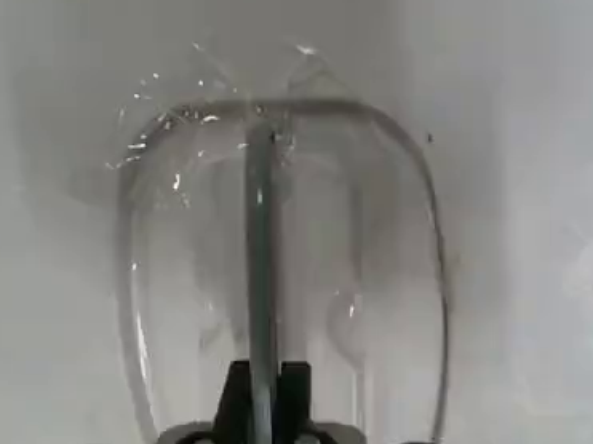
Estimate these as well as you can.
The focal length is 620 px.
The 3D distance between pixel (379, 80) and pixel (270, 325) comes to 7.3 cm.
In terms of distance to the camera, between pixel (170, 371) and pixel (246, 425) the larger belongs to pixel (170, 371).
From the viewpoint of this photo, pixel (270, 325) is 16.9 cm away.
The depth of pixel (29, 131) is 19.8 cm.
The camera is separated from pixel (99, 320) by 20.4 cm.
Pixel (135, 348) has a depth from the camera of 20.3 cm.
